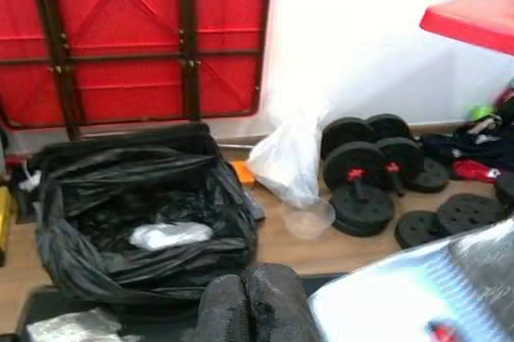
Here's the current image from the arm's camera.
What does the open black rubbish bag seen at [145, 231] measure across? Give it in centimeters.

about 50.3 cm

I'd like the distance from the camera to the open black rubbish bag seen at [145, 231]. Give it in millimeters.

about 1039 mm

